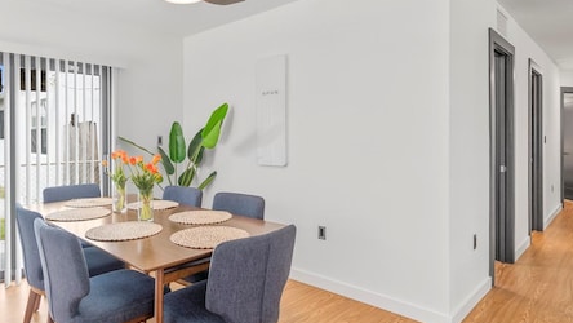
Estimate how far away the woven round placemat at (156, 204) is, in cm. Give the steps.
Endpoints: (127, 205), (179, 205)
Physical size ≈ 38.5 cm
Apparent size = 179 − 127 = 52 px
Focal length ≈ 380 px
Depth = focal length × physical size / apparent size = 380 × 38.5 / 52 = 281.3 cm
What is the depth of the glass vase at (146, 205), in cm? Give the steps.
Endpoints: (145, 191), (145, 221)
Physical size ≈ 18.3 cm
Apparent size = 221 − 191 = 30 px
Depth = focal length × physical size / apparent size = 380 × 18.3 / 30 = 231.8 cm
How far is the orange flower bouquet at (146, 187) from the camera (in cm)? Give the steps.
Endpoints: (141, 156), (145, 220)
Physical size ≈ 38.8 cm
Apparent size = √((145 − 141)² + (220 − 156)²) = 64 px
Depth = focal length × physical size / apparent size = 380 × 38.8 / 64 = 230.4 cm
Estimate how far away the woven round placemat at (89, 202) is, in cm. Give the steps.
Endpoints: (65, 203), (112, 201)
Physical size ≈ 35.3 cm
Apparent size = √((112 − 65)² + (203 − 201)²) = 47 px
Depth = focal length × physical size / apparent size = 380 × 35.3 / 47 = 285.4 cm
